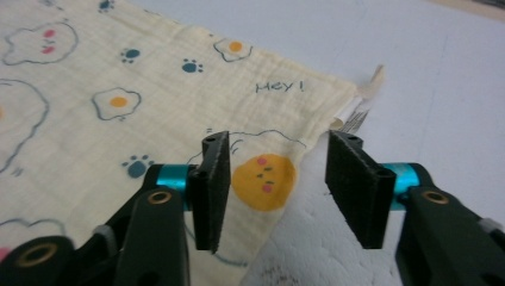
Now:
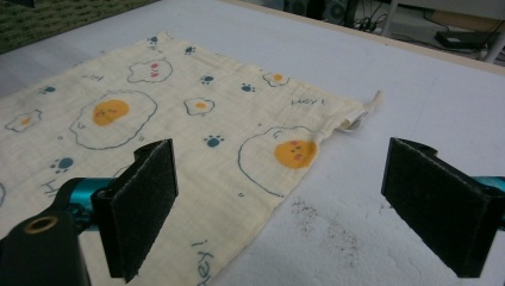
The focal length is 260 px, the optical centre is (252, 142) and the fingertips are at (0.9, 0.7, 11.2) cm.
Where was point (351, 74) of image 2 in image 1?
[340, 38]
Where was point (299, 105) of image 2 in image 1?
[267, 93]
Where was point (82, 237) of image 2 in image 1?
out of view
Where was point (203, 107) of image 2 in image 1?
[122, 105]
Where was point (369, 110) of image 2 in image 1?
[368, 95]
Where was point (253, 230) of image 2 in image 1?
out of view
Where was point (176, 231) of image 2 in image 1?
out of view
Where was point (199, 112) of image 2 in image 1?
[116, 114]
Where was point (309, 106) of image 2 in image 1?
[283, 93]
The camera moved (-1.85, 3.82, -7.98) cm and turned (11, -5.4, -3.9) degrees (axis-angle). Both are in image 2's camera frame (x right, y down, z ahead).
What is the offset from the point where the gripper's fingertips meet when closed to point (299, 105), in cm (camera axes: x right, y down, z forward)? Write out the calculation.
Match in image 1: (267, 93)
Lens distortion: small
Corrected for the turn = (267, 93) rotated by (-11, 5.4, 3.9) degrees = (293, 145)
Parallax in y = 145 - 105 = 40 px
Pixels from centre = 145 - 142 = 3 px
Depth = (focal length · move down - pixels from centre · move ahead) / parallax = (260 · 3.82 - 3 · (-7.98)) / 40 = (993.2 - (-23.94)) / 40 = 1017.14 / 40 = 25.4 cm
Right of the camera = (x - centre x) · depth / focal length = (299 - 252) · 25.4 / 260 = 4.6 cm
Down from the camera = (y - centre y) · depth / focal length = (105 - 142) · 25.4 / 260 = -3.6 cm
From the fingertips = (right, down, depth) - fingertips = (4.6, -3.6, 25.4) - (0.9, 0.7, 11.2) = (3.7, -4.3, 14.2) cm
Between the fingers? no
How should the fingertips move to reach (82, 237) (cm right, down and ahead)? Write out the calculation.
Match in image 1: out of view, so can't triangulate
Depth ≈ 16.2 cm
Right of the camera = (x - centre x) · depth / focal length = (82 - 252) · 16.2 / 260 = -10.6 cm
Down from the camera = (y - centre y) · depth / focal length = (237 - 142) · 16.2 / 260 = 5.9 cm
From the fingertips = (right, down, depth) - fingertips = (-10.6, 5.9, 16.2) - (0.9, 0.7, 11.2) = (-11.5, 5.2, 5.0) cm
Between the fingers? no
